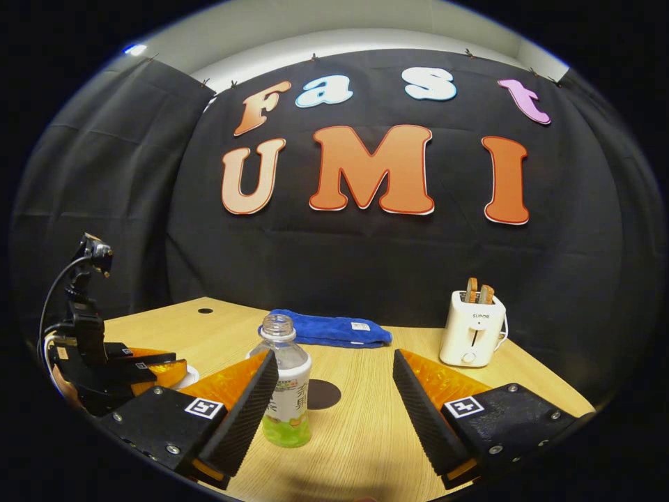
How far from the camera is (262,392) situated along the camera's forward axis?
8.8cm

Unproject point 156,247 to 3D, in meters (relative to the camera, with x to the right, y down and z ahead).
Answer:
(-0.799, -0.045, 0.674)

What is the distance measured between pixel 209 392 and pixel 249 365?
1.63 inches

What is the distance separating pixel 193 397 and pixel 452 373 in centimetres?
14.2

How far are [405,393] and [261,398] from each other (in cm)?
8.5

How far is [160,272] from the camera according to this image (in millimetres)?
705

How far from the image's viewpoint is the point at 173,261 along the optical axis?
733 millimetres

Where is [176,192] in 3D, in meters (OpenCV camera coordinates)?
(-0.710, -0.323, 0.701)

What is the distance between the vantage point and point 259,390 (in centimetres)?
8.5

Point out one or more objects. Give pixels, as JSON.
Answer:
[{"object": "bottle", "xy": [288, 390]}, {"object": "white toaster", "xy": [471, 328]}, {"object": "coaster", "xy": [324, 393]}]

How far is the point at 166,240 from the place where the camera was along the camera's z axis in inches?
28.41

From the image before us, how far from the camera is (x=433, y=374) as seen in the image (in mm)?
90

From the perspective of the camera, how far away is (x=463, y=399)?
0.184 feet

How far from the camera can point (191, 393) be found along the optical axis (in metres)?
0.06
